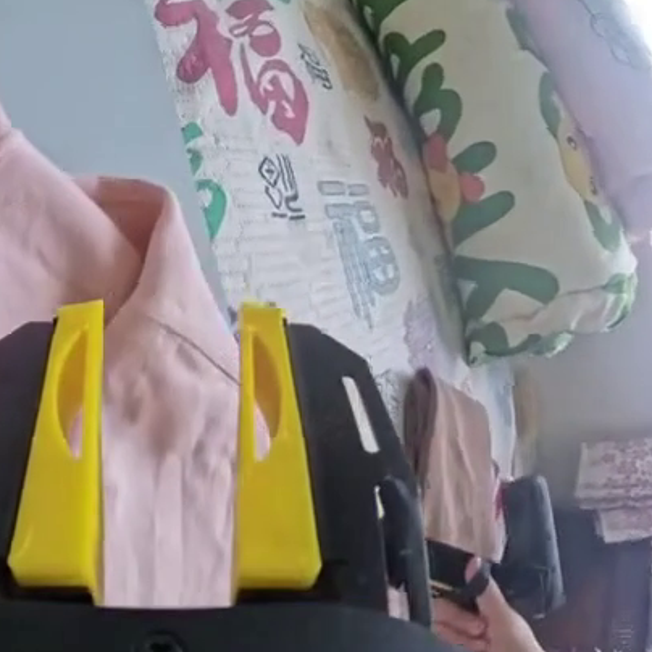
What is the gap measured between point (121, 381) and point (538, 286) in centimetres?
71.8

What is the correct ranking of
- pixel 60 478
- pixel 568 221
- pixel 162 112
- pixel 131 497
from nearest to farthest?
pixel 60 478, pixel 131 497, pixel 162 112, pixel 568 221

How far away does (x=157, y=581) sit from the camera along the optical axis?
0.785 feet

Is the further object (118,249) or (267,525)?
(118,249)

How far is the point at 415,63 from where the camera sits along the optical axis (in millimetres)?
787

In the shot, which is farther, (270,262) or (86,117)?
(270,262)

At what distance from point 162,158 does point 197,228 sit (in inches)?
2.43

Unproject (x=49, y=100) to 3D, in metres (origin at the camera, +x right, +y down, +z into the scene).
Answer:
(-0.177, -0.155, 0.241)

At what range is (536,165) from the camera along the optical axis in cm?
74.5

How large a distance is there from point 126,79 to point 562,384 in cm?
141.9

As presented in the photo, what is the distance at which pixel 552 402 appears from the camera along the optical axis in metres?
1.353

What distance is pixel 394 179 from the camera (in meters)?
0.736

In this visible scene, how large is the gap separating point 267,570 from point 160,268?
225mm

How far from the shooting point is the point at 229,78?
1.347 ft

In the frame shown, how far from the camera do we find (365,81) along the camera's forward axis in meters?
0.757

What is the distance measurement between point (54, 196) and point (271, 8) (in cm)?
49.9

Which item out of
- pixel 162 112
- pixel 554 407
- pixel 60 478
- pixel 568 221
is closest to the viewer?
pixel 60 478

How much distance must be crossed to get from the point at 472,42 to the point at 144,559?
3.000 ft

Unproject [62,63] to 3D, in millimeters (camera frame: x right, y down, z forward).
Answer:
(-178, -194, 253)

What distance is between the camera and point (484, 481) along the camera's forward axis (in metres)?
0.782

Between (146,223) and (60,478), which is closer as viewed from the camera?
(60,478)

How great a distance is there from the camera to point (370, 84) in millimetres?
772

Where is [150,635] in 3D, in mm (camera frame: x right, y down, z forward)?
(-19, 40, 47)
